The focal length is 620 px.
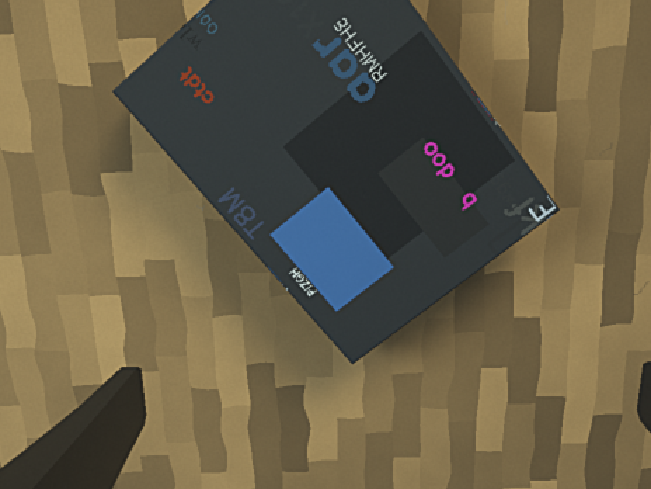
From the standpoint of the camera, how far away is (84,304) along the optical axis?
232 mm

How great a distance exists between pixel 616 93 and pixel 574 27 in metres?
0.027

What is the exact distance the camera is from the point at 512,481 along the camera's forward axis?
25.1 centimetres

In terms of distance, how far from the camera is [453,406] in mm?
243

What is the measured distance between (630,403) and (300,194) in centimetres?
15.8

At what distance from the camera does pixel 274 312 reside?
0.233m

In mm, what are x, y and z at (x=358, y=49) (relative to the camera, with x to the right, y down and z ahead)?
(10, -58, 185)

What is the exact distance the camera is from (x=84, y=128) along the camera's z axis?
21.6 cm

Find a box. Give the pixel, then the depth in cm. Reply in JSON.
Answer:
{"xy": [337, 137], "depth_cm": 19.1}

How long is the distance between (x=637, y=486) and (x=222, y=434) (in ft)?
0.567

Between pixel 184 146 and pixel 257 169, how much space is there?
0.92 inches

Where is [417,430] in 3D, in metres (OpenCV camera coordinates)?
(0.037, 0.075, 0.245)

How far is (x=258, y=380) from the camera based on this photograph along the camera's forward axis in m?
0.240

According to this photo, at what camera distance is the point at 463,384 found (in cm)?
24.0

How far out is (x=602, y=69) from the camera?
21.1cm
